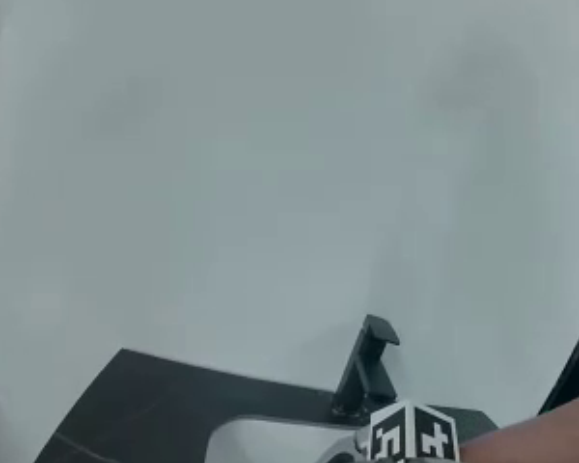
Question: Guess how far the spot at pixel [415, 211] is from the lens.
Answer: 0.492 m

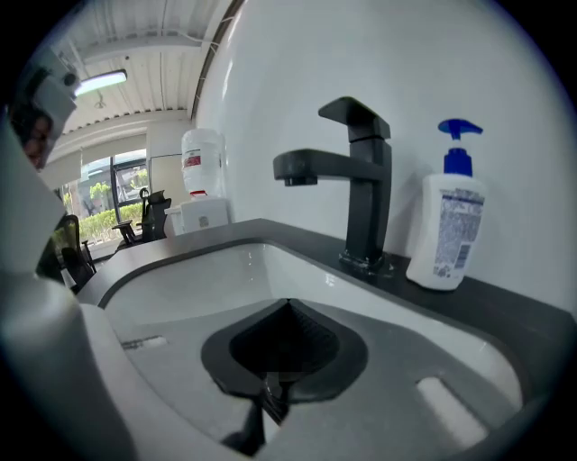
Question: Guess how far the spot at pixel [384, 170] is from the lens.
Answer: 0.124 m

